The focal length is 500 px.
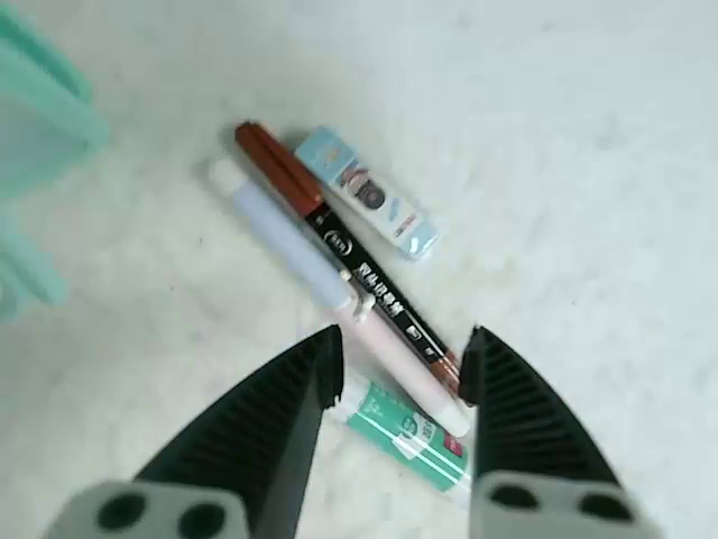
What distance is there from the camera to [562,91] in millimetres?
216

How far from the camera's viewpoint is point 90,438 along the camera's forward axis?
0.614ft

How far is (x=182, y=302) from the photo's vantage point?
0.191 m

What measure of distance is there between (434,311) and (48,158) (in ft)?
0.510

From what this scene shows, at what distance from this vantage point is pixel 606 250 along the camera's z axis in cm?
22.0

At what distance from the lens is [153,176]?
7.44 inches

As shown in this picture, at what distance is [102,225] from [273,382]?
113 mm

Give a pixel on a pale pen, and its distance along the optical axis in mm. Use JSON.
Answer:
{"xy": [309, 263], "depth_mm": 196}

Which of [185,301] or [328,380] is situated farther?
[185,301]

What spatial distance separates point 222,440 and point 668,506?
22.4cm

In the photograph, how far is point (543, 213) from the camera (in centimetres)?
21.5

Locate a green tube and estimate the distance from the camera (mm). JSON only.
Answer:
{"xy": [411, 436], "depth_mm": 193}

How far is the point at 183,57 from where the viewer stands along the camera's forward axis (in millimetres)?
191

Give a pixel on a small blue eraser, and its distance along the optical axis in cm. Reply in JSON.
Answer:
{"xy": [366, 191], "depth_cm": 19.5}

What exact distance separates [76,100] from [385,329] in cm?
14.2

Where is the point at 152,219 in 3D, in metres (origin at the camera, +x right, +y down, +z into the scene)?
(-0.082, -0.019, 0.189)

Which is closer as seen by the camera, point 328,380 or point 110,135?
point 328,380

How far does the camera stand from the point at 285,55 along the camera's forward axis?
19.7 centimetres

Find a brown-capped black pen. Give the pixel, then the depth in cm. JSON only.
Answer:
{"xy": [336, 240], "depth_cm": 19.5}

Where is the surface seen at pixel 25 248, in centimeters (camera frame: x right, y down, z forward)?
(-12.4, -0.8, 18.2)
